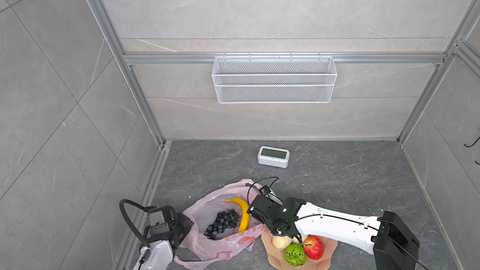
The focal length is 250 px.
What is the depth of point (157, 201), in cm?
101.4
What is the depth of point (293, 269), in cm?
81.8
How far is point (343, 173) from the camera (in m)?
1.108
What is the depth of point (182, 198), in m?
1.021
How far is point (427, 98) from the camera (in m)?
1.058
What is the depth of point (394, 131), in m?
1.248
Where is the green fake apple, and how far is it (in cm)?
(295, 255), 80.7 cm
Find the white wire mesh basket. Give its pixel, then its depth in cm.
(251, 82), 102.6 cm
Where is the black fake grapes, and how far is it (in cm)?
(226, 220), 90.6 cm
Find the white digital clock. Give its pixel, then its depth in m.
(267, 156), 1.108 m
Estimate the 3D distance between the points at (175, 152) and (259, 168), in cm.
40.6
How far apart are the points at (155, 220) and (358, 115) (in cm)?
93.7
